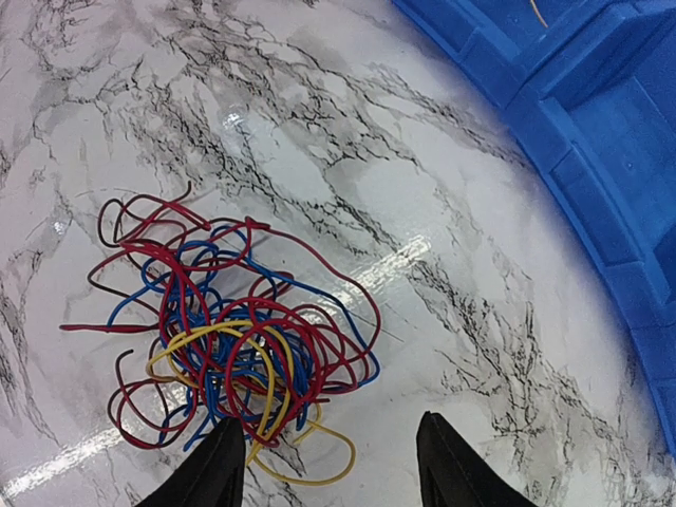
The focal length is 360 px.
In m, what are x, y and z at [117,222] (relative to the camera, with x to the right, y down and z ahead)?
(-0.123, -0.017, 0.188)

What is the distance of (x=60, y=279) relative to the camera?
0.178m

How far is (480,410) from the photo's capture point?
173 millimetres

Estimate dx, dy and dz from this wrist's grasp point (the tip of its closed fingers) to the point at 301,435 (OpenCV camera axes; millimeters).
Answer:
(-15, 41, 73)

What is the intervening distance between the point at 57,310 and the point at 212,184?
0.123m

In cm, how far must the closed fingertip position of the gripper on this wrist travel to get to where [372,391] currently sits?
8.5

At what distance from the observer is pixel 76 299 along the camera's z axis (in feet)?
0.577

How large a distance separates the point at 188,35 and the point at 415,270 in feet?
0.753

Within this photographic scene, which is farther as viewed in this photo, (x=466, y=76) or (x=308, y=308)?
(x=466, y=76)

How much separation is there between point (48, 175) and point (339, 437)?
0.805ft

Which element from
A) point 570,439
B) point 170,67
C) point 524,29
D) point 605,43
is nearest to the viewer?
point 605,43

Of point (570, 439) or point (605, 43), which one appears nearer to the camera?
point (605, 43)

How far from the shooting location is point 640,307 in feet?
0.491

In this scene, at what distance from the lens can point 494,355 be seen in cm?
18.0

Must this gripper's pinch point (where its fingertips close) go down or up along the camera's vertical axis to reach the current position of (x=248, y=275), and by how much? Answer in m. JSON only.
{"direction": "up", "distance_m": 0.039}

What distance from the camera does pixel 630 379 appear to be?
0.585 ft

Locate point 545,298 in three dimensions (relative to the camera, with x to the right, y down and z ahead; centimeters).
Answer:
(12.8, 2.8, 18.9)

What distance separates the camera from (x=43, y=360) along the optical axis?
16.5 centimetres

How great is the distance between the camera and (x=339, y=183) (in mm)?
199

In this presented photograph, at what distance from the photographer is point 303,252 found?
189 millimetres

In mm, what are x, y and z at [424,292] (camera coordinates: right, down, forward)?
(50, 22, 187)

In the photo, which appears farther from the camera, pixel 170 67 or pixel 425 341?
pixel 170 67

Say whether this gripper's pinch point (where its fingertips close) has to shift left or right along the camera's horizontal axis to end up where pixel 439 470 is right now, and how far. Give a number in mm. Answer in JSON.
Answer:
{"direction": "right", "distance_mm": 26}

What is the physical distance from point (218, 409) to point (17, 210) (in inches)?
7.64

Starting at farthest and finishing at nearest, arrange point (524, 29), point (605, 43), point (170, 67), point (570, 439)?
point (524, 29) → point (170, 67) → point (570, 439) → point (605, 43)

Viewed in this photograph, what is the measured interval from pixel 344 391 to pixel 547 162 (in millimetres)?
165

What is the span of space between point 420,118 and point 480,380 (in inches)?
6.23
